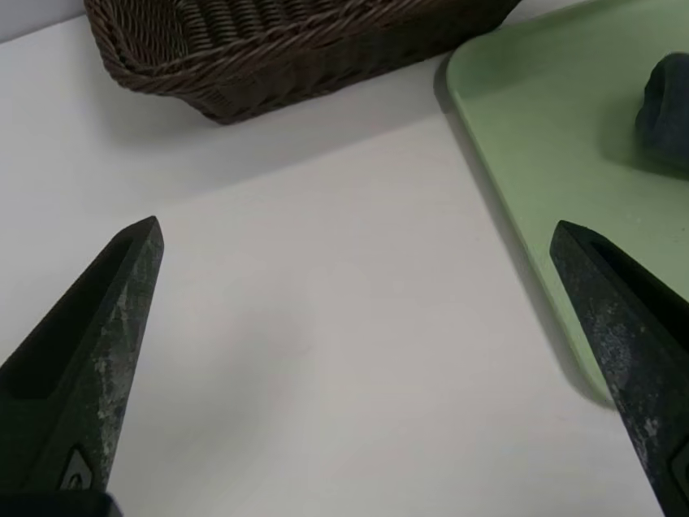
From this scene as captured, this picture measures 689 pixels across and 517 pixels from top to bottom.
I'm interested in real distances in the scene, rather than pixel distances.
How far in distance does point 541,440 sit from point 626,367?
0.710 feet

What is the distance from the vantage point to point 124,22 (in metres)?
0.317

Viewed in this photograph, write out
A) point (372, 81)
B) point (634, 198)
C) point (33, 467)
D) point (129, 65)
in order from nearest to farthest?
1. point (33, 467)
2. point (129, 65)
3. point (634, 198)
4. point (372, 81)

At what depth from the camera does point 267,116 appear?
38.7 cm

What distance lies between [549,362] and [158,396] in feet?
0.772

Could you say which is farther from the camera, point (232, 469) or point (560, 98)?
point (560, 98)

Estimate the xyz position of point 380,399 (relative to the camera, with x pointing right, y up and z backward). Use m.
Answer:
(0.021, -0.082, -0.308)

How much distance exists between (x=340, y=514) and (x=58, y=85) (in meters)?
0.391

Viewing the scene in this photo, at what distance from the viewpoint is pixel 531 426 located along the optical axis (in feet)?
0.967

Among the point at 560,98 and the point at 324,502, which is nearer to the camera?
the point at 324,502

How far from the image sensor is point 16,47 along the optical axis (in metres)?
0.440

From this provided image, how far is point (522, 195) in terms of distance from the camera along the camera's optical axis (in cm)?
34.2

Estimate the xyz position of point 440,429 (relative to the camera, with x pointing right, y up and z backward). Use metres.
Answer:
(0.054, -0.096, -0.299)

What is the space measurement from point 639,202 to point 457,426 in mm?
180

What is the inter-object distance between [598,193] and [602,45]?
118 millimetres

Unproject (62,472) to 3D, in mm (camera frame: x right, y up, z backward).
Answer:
(-37, -28, -67)

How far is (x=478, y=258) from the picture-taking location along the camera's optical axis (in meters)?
0.332

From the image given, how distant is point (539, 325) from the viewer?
314 millimetres

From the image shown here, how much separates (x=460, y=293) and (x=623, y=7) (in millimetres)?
250

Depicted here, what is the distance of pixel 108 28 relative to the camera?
0.984 ft

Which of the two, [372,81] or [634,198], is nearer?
[634,198]

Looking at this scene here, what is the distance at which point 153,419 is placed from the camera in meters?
0.316

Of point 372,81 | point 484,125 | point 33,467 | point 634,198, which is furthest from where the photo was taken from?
point 372,81
